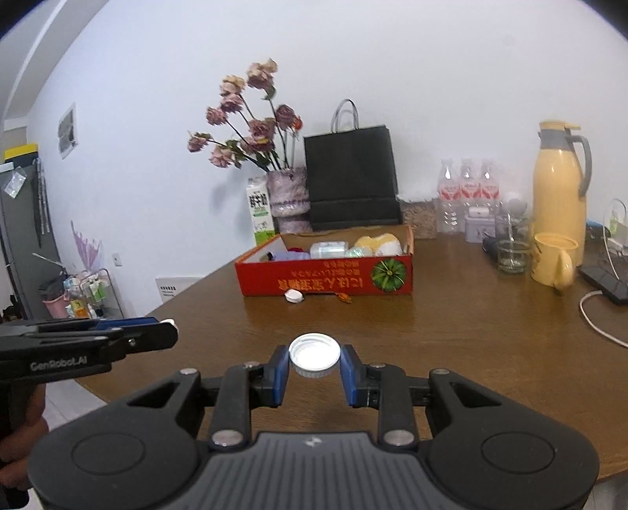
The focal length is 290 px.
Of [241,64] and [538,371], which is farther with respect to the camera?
[241,64]

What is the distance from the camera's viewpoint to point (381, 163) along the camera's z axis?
725 mm

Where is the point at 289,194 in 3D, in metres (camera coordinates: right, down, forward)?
(-0.078, -0.267, 0.852)

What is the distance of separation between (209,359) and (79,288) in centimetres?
171.7

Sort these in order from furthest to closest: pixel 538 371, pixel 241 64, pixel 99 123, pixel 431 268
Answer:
pixel 99 123 > pixel 241 64 > pixel 431 268 > pixel 538 371

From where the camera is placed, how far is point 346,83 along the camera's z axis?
2.468 feet

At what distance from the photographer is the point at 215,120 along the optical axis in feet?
2.451

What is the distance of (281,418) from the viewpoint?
26.7cm

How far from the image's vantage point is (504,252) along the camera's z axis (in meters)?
0.488

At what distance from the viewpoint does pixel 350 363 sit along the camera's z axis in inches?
4.50

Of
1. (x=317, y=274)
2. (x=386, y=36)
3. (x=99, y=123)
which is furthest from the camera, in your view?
(x=99, y=123)

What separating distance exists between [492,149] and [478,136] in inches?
2.26

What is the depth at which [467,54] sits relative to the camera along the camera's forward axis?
0.574m

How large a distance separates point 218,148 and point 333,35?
0.536 metres

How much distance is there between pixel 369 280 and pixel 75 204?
220.4 centimetres

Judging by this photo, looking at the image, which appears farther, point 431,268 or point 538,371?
point 431,268

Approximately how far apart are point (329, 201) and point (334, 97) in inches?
13.79

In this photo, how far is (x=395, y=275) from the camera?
468mm

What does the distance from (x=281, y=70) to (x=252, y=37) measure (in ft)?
0.700

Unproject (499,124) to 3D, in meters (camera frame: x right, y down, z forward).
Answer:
(0.538, -0.463, 0.636)

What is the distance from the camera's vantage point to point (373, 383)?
0.099 metres

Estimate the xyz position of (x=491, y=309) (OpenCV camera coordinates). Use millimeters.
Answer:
(266, 40, 384)

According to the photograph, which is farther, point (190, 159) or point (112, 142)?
point (112, 142)
